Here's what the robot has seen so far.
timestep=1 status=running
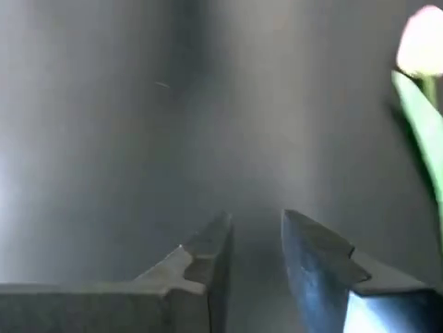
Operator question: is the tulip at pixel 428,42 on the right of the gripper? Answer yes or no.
Yes.
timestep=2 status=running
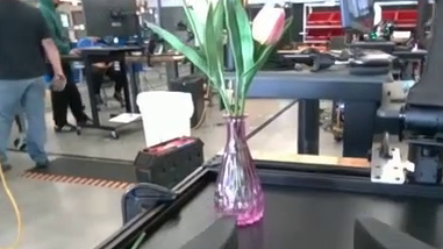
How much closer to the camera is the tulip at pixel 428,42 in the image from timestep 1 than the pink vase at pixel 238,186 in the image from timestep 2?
26.6 centimeters.
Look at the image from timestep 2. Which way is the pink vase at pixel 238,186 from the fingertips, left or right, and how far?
Left by 4.4 centimeters.
